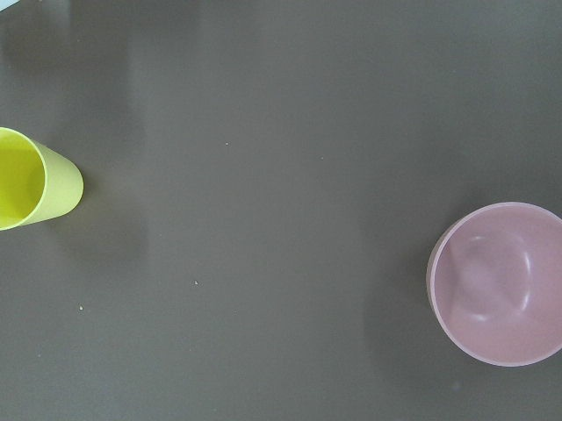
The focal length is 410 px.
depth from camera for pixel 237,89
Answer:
Maybe 38.2 centimetres.
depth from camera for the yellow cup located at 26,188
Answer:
Maybe 36.1 centimetres.
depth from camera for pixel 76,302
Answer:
Maybe 37.7 centimetres.
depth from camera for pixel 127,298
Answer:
Maybe 37.9 centimetres.
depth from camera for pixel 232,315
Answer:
Maybe 38.1 centimetres.
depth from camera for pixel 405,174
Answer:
Maybe 38.6 centimetres.
